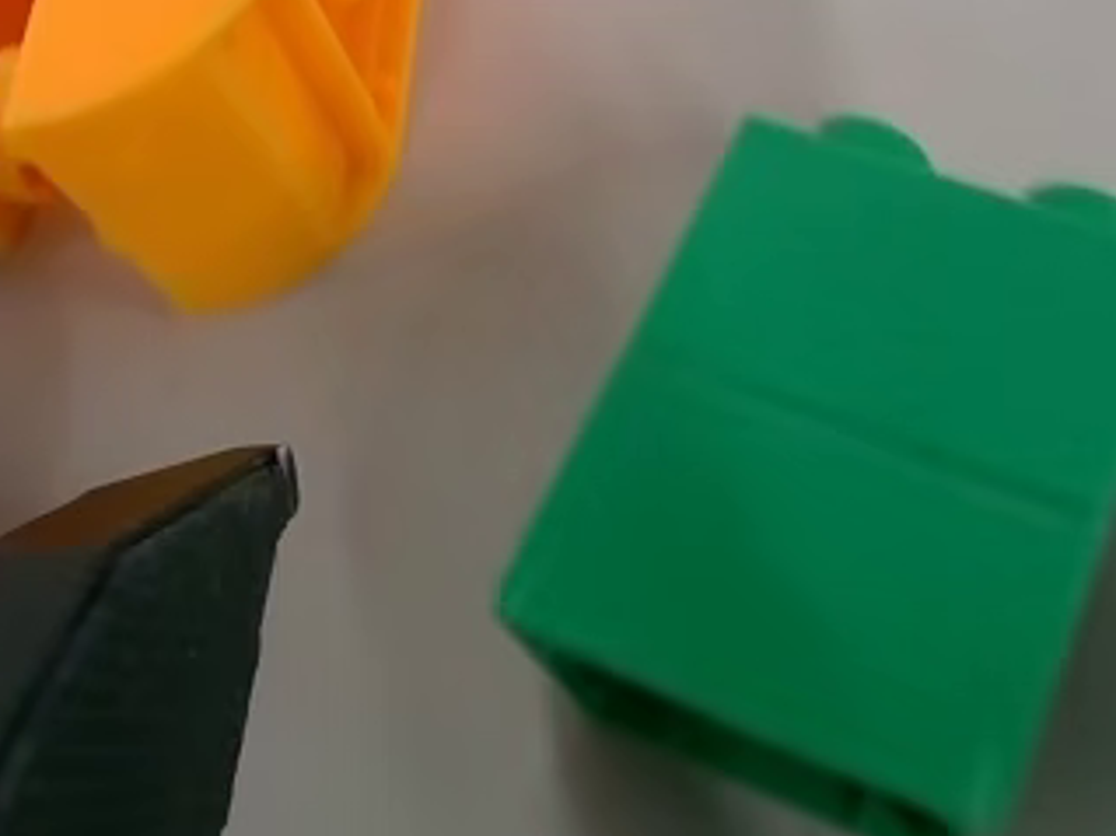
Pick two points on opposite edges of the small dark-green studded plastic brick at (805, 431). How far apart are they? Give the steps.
Actual span ~ 3.2 cm
Endpoints: (627, 348), (1096, 568)
Span in the image = sqrt((1096 - 627)**2 + (568 - 348)**2) = 518 px
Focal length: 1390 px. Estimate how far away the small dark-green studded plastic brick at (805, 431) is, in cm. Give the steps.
Distance from the camera = focal length * actual span / span in the image = 1390 * 3.2 / 518 = 8.6 cm
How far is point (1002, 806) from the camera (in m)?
0.077
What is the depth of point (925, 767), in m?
0.077
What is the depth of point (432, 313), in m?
0.116
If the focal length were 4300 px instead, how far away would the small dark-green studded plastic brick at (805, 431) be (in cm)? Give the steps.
Distance from the camera = focal length * actual span / span in the image = 4300 * 3.2 / 518 = 26.6 cm
